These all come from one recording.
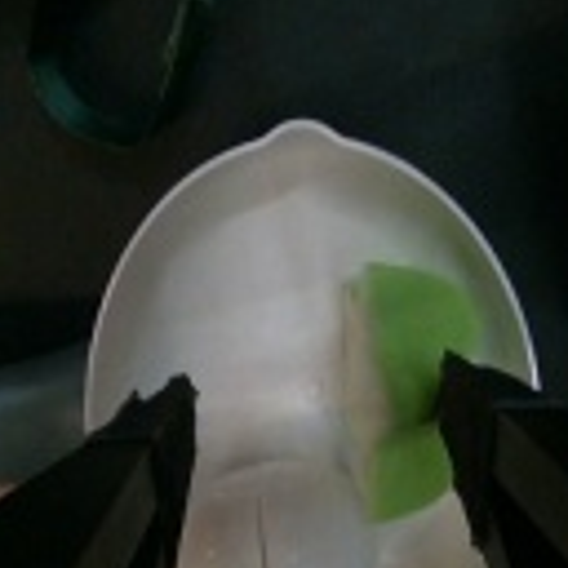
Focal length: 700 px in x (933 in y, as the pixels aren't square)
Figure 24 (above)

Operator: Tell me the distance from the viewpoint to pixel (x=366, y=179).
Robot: ~17 centimeters
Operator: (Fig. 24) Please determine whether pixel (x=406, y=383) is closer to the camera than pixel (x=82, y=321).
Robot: yes
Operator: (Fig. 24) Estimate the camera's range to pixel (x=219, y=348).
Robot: ~19 centimeters
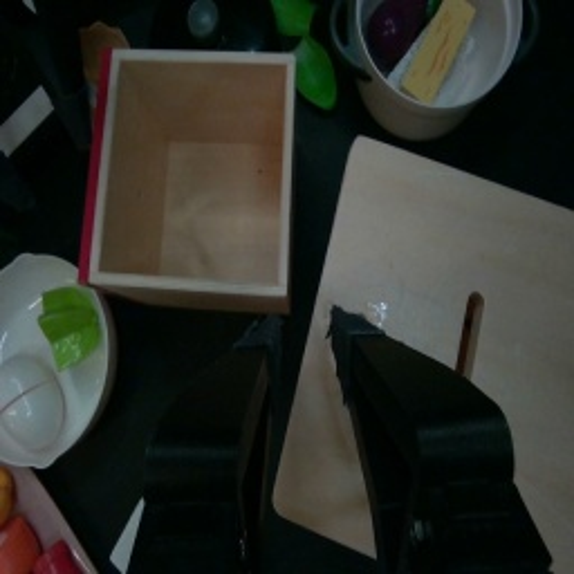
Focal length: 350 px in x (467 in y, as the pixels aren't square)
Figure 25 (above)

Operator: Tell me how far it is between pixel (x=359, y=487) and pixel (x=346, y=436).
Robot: ~2 centimeters
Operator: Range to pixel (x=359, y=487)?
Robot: ~17 centimeters
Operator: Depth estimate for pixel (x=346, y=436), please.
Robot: ~17 centimeters
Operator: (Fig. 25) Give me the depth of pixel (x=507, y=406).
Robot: ~17 centimeters
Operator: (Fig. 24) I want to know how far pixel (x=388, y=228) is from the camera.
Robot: ~18 centimeters
